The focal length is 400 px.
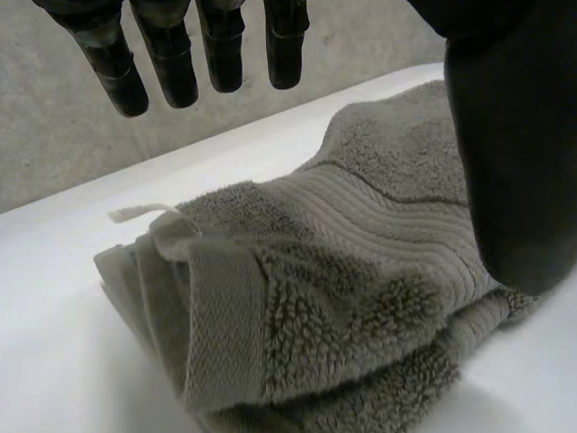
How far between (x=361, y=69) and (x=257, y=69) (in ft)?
0.846

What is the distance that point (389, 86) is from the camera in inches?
30.39

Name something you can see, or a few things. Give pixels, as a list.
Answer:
- towel [328, 307]

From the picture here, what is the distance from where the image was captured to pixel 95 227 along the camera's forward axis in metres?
0.434

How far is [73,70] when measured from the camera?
559 millimetres

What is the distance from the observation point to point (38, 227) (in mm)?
471

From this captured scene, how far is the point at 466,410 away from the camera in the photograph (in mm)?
165

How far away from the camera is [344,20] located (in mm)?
795

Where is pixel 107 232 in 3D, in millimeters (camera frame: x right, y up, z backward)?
(-189, -17, -415)

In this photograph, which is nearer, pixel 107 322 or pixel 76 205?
pixel 107 322

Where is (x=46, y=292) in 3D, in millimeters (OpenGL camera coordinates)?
(-203, -64, -333)

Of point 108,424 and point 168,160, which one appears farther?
point 168,160

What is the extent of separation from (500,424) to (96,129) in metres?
0.610

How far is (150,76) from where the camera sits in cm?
61.5

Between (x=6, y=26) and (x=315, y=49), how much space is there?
1.627ft

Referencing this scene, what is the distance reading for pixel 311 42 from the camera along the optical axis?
0.762 m

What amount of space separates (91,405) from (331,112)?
569 mm
